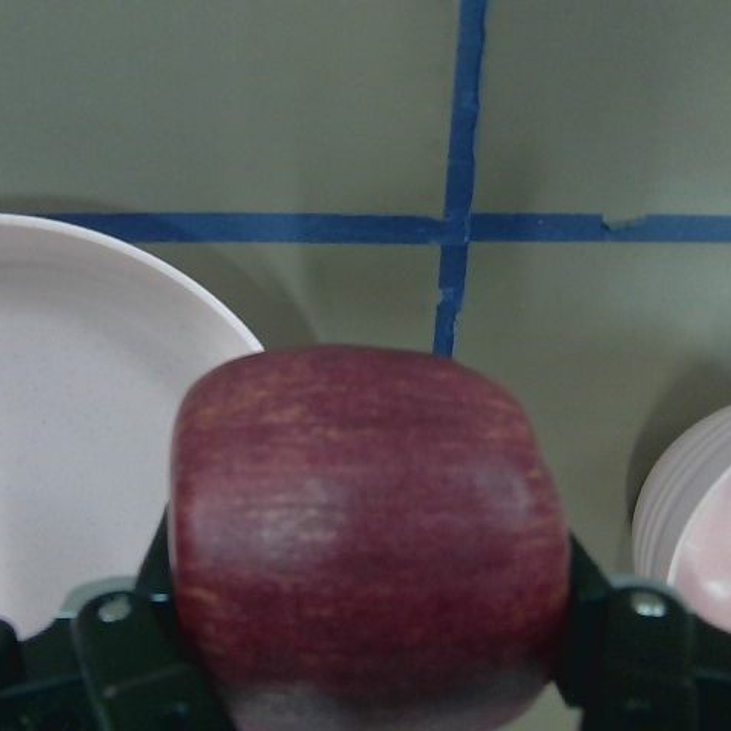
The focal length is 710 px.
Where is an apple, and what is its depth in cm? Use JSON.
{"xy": [370, 533], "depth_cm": 10.6}
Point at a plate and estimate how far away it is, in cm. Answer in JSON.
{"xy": [5, 364], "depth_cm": 24.0}
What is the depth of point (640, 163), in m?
0.252
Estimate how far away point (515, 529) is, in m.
0.112
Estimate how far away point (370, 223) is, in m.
0.246
